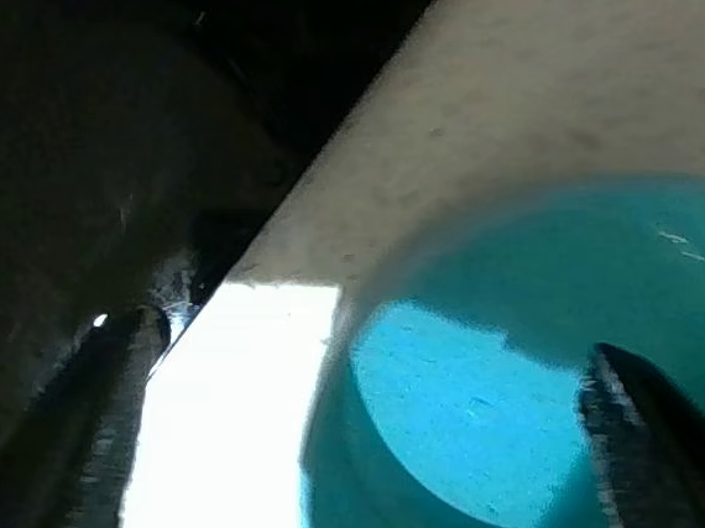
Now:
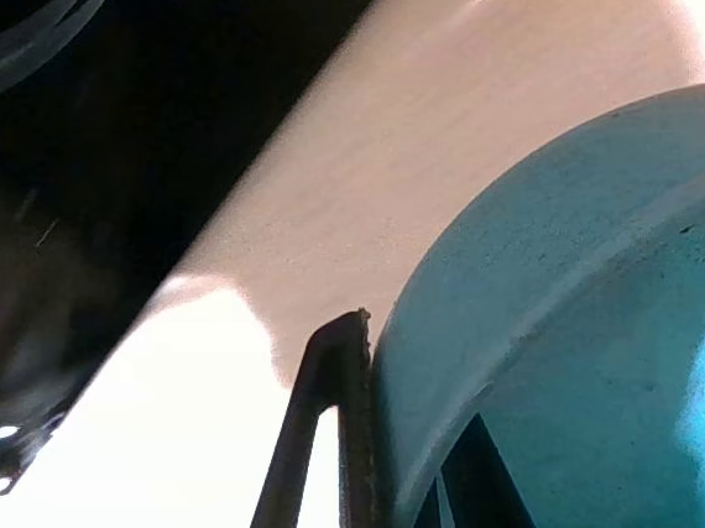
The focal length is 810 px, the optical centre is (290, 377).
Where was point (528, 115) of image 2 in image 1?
out of view
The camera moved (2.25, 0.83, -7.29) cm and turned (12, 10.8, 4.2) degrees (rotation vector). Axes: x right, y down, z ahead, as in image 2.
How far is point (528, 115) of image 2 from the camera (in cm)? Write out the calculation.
In image 1: out of view, so can't triangulate
Estimated depth: about 30.1 cm
